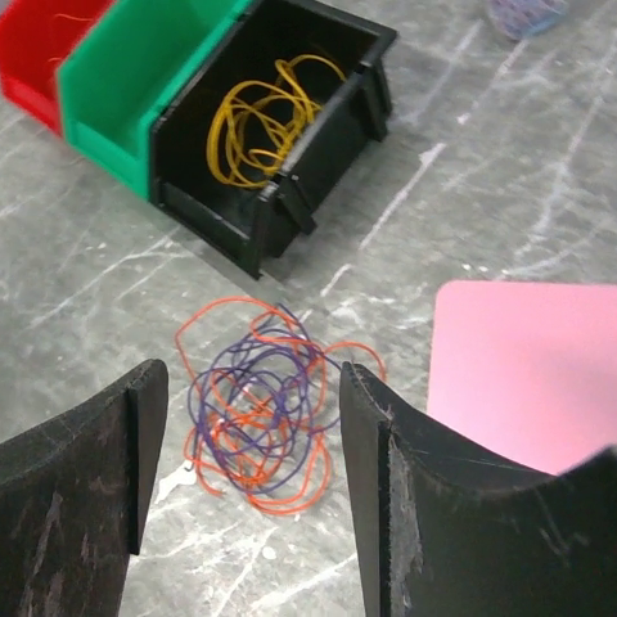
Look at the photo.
Input: Hit the pink clipboard at (579, 366) sideways toward the nearest side edge of the frame. Which way is that, right or left?
Output: right
Input: Was the camera aimed too far right to have the pink clipboard at (579, 366) centred?
Output: no
